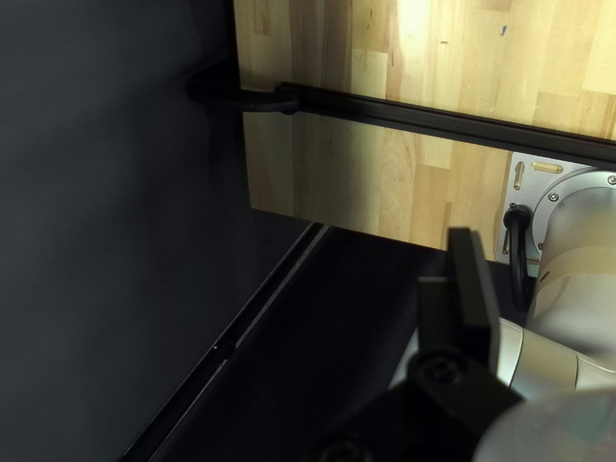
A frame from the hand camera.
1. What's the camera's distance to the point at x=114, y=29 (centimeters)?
58.8 cm
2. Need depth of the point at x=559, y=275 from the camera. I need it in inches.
16.8 in
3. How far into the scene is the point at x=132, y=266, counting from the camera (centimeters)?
67.8 cm
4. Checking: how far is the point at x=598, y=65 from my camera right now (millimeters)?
492 mm
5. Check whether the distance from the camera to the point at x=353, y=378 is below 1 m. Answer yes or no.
yes
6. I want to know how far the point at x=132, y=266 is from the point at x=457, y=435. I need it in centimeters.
62.1 cm
